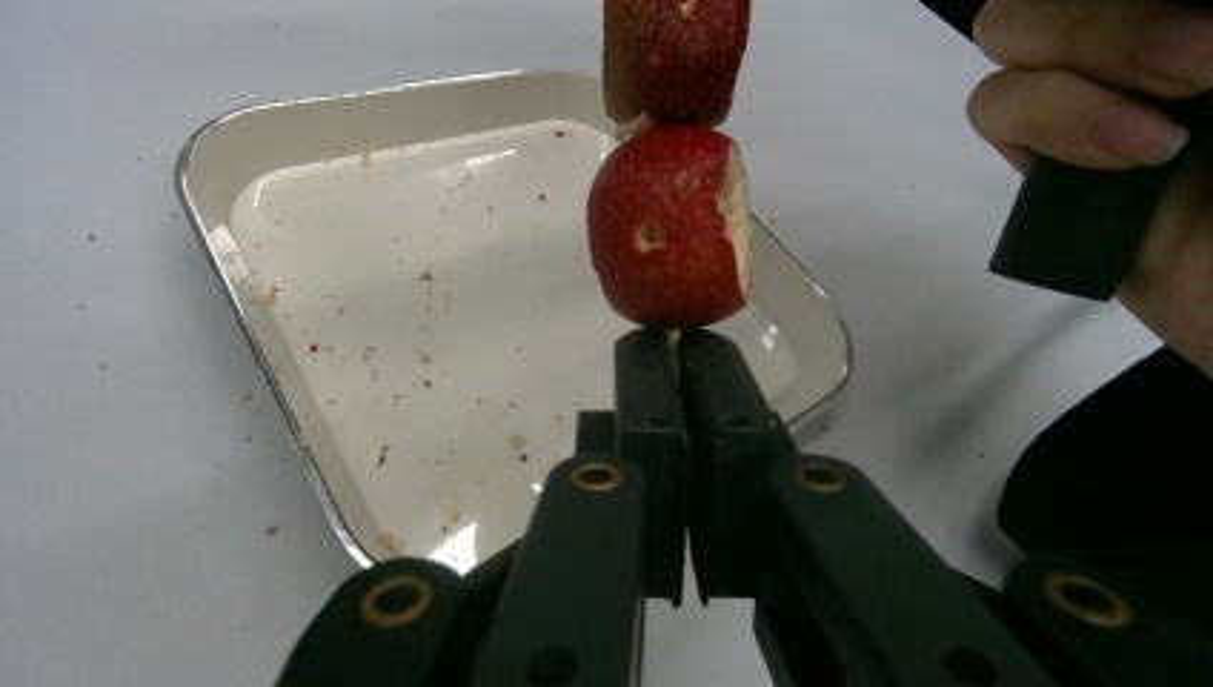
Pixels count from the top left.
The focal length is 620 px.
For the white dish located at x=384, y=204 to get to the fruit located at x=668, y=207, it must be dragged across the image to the right.
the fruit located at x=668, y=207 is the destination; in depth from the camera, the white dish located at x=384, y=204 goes closer
